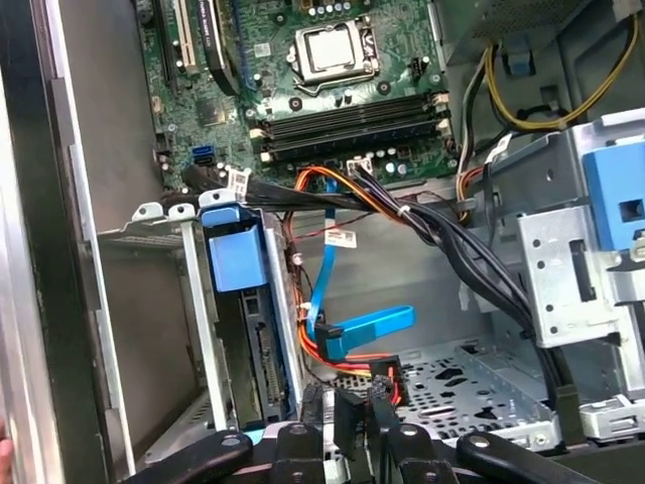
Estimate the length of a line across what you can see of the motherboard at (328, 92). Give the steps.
Physical size ≈ 24.7 cm
Edge pixels: (150, 95), (447, 91)
Size in pixels = √((447 − 150)² + (95 − 91)²) = 297 px
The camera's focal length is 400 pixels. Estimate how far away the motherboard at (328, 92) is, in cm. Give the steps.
Depth = focal length × physical size ÷ size in pixels = 400 × 24.7 ÷ 297 = 33.3 cm
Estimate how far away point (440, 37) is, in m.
0.340
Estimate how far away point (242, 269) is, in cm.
18.9
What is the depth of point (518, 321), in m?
0.214
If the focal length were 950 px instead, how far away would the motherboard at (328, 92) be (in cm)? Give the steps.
Depth = focal length × physical size ÷ size in pixels = 950 × 24.7 ÷ 297 = 79.0 cm
